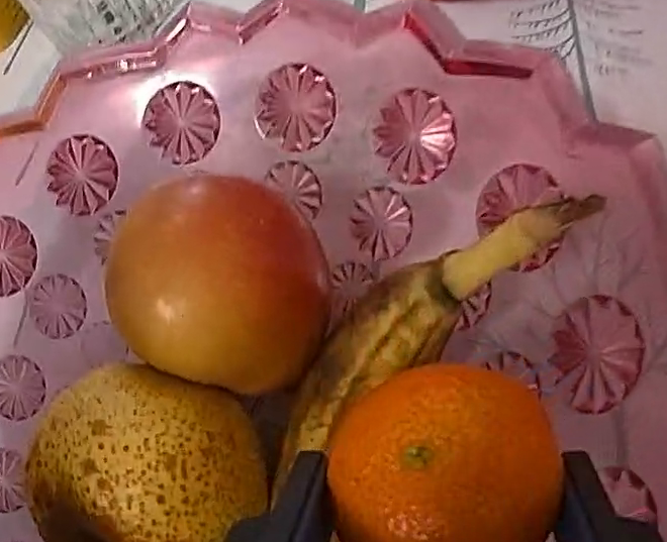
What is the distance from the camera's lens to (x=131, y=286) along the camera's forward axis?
15.6cm

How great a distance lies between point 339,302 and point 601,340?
0.086 m

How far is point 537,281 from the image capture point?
0.506 feet

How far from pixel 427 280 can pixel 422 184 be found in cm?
3.6

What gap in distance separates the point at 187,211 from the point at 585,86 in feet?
0.550

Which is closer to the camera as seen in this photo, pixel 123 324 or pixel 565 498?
pixel 565 498

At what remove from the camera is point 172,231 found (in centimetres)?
15.4

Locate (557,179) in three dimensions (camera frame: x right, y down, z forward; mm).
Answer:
(57, -24, 150)

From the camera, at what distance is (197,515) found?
13.7 centimetres

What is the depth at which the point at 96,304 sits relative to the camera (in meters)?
0.221

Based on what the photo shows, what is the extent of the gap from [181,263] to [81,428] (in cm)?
4.9

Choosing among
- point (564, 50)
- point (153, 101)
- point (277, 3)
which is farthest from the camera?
point (564, 50)

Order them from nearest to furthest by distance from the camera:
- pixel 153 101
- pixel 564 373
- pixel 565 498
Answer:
pixel 565 498 → pixel 564 373 → pixel 153 101

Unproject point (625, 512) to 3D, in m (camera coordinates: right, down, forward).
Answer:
(0.063, 0.054, 0.118)

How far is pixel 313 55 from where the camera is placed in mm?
193

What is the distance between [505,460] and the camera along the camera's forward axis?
0.094 metres

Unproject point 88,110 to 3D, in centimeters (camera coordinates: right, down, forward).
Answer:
(-9.2, -5.9, 21.1)

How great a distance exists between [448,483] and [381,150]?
0.122 metres

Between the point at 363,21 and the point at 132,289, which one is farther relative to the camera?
the point at 363,21

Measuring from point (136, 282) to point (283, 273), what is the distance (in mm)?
39

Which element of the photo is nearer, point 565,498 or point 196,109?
point 565,498

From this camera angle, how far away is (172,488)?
5.37 inches

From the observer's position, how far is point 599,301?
5.51 inches
